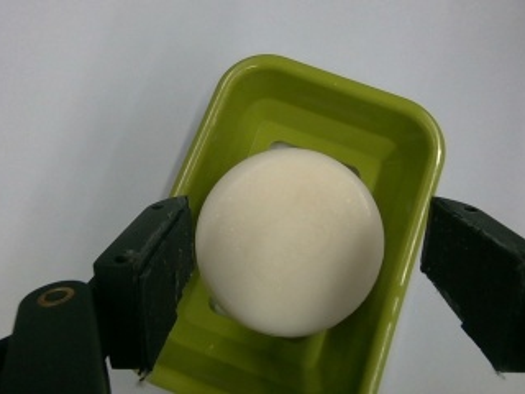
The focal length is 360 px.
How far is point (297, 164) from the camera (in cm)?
12.4
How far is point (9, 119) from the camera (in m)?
0.175
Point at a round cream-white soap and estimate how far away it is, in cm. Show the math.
Pixel: (291, 242)
Opposite edges: (205, 200), (372, 284)
Size in pixels = √((372 - 205)² + (284 - 200)²) = 187 px
Physical size ≈ 6.4 cm
Depth = focal length · physical size / size in pixels = 360 · 6.4 / 187 = 12.3 cm
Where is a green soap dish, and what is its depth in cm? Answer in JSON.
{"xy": [417, 135], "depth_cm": 14.2}
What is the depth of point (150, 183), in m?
0.169
